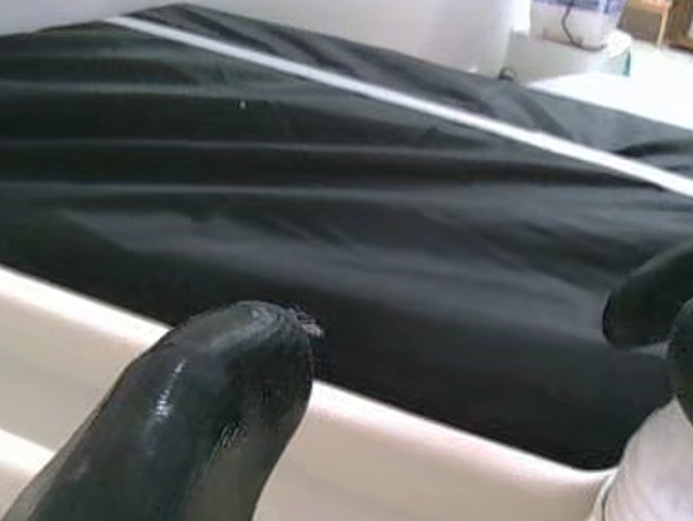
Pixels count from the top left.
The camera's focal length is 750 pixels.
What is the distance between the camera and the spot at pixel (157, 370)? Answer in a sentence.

It's roughly 73 mm from the lens.

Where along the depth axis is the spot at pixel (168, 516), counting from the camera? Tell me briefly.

Roughly 62 mm.

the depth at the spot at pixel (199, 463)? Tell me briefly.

Maybe 67 mm.

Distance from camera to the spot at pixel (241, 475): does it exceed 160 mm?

No

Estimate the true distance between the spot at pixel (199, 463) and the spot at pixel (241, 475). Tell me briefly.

approx 13 mm

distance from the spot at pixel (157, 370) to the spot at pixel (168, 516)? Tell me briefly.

Straight line: 16 mm.

